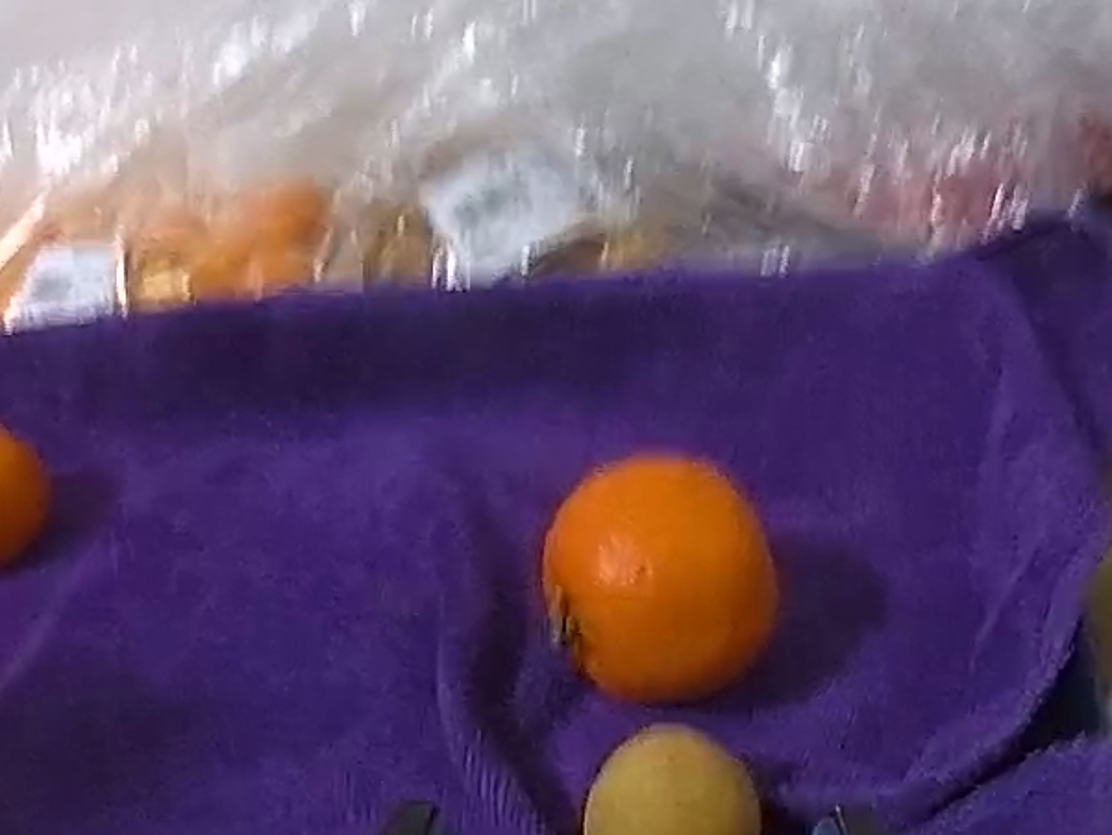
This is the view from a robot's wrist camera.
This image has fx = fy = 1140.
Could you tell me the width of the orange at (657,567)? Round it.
4 cm
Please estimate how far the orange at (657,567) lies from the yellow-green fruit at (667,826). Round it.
4 cm
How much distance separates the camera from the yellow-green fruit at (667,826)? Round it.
16 cm
